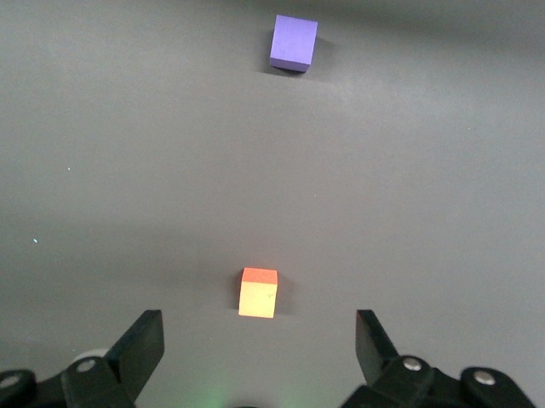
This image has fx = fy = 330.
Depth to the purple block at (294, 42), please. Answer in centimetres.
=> About 48.0 centimeters.
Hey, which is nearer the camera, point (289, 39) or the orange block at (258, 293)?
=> Point (289, 39).
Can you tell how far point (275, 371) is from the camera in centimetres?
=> About 65.0 centimeters.
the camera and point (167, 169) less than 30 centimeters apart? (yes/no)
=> No.
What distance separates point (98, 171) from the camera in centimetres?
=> About 56.9 centimeters.
